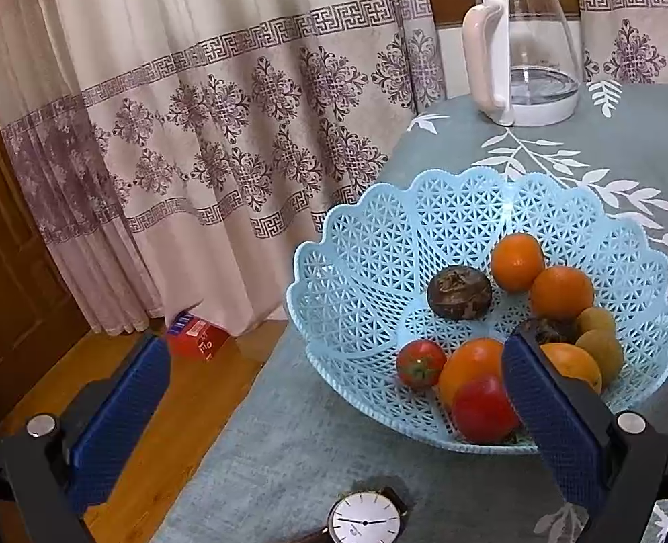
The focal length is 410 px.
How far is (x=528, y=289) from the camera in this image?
23.7 centimetres

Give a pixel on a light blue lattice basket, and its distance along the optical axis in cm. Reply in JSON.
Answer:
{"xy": [384, 246], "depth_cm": 28.2}

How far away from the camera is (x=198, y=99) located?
88.8 centimetres

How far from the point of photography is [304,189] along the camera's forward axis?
85.9cm

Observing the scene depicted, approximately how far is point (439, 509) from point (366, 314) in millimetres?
124

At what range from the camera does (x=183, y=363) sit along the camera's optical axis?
1.32 m

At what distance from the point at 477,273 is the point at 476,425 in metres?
0.12

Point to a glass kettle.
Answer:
(525, 51)

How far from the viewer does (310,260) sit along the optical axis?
0.778 ft

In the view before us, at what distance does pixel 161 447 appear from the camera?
105.1 centimetres

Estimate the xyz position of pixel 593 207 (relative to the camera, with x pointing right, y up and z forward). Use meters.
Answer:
(0.174, 0.038, 0.236)

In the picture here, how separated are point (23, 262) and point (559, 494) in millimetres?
1742

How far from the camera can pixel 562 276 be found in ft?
0.69

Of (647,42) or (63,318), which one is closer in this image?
(647,42)

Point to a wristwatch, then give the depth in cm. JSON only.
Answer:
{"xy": [330, 541], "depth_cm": 15.4}

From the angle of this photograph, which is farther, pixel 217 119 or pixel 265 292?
pixel 265 292

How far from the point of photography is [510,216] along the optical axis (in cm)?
27.9

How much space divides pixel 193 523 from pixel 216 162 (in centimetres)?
92.6

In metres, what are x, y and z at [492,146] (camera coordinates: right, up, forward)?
(0.176, 0.135, 0.419)
